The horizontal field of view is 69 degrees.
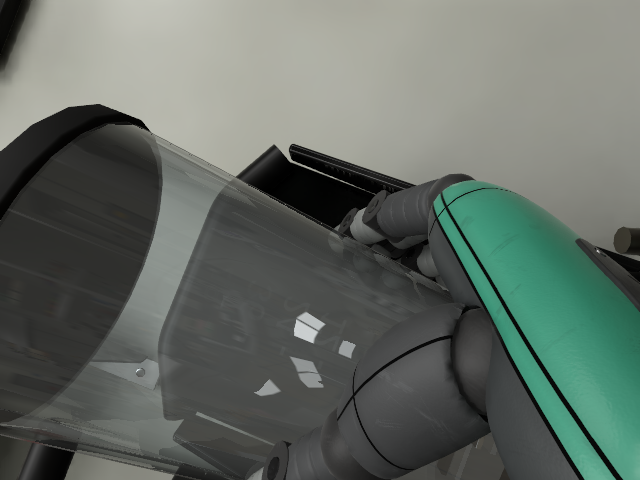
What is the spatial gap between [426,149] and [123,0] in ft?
1.183

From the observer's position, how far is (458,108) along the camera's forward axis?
50.1 centimetres

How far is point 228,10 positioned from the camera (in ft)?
1.636

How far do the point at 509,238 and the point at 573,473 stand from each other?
0.162ft

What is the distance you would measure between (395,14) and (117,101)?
312 mm

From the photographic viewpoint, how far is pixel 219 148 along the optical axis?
0.500 m

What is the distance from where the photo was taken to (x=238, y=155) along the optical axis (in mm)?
500

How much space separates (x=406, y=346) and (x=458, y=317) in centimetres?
1.3

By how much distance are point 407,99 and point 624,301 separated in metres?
0.448

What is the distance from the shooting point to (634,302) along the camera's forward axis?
0.277ft

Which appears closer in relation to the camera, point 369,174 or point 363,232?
point 363,232

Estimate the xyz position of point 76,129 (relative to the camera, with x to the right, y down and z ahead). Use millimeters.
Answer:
(-84, -38, 160)

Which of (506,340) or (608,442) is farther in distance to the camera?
(506,340)

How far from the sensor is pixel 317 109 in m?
0.500

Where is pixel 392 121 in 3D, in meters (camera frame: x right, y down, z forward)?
(0.078, -0.127, 0.501)

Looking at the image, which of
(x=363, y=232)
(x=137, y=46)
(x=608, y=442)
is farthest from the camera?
(x=137, y=46)

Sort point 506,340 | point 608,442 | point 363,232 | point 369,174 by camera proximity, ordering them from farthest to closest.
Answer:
point 369,174
point 363,232
point 506,340
point 608,442

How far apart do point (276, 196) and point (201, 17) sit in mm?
291

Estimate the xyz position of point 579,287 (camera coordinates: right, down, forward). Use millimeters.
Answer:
(48, 9, 86)

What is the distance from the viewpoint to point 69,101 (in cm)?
49.8

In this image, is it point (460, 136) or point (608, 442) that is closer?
point (608, 442)

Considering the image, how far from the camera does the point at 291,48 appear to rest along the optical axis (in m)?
0.499

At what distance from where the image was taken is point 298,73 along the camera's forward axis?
1.640 ft
